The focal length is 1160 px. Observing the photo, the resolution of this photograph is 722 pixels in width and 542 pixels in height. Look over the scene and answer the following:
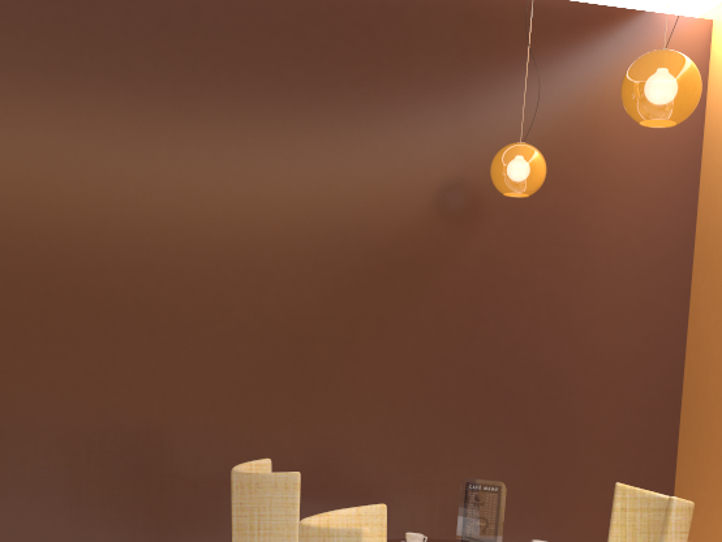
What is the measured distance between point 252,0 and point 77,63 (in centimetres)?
107

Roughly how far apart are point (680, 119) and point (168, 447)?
3.22m

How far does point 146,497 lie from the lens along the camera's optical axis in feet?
20.3

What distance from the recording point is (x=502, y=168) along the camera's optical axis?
20.6 feet

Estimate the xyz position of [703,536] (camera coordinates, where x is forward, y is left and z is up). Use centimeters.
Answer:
(656, -193, -150)

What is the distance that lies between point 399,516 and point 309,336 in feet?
3.84

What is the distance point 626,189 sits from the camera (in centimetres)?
709

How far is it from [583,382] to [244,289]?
211 centimetres

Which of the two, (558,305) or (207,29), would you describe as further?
(558,305)

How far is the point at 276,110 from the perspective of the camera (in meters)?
6.60

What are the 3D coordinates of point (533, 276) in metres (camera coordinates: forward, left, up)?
(6.93, -1.02, -0.04)

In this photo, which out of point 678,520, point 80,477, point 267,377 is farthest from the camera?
point 267,377

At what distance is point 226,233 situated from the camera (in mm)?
6445

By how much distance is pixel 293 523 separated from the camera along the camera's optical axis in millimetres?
4668

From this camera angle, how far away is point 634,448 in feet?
22.8

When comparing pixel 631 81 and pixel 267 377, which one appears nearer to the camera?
pixel 631 81

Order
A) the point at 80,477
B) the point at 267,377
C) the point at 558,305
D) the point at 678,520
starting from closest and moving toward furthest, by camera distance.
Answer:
1. the point at 678,520
2. the point at 80,477
3. the point at 267,377
4. the point at 558,305

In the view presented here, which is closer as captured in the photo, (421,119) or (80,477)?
(80,477)

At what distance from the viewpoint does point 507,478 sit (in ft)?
22.3

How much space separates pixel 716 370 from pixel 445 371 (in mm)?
1524

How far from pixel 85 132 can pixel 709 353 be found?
147 inches

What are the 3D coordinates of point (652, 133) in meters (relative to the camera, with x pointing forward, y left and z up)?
(7.14, -1.74, 0.82)

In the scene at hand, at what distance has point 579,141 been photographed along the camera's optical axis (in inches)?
278
